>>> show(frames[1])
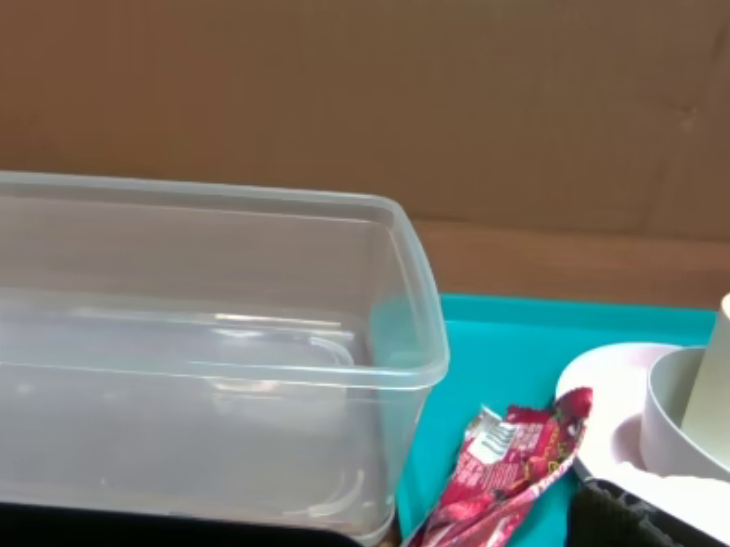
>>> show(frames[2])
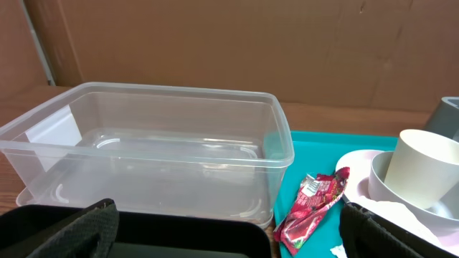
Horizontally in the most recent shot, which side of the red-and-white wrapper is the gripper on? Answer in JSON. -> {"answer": "left"}
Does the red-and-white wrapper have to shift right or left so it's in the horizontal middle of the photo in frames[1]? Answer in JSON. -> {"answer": "left"}
